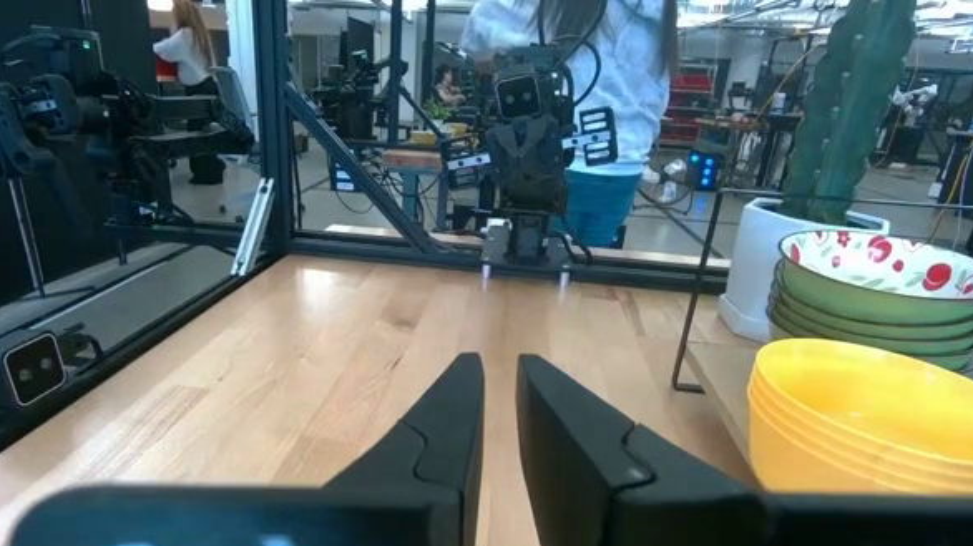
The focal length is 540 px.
fingertips to the plain yellow bowl at (900, 392) under 21 cm? Return a boolean. Answer: false
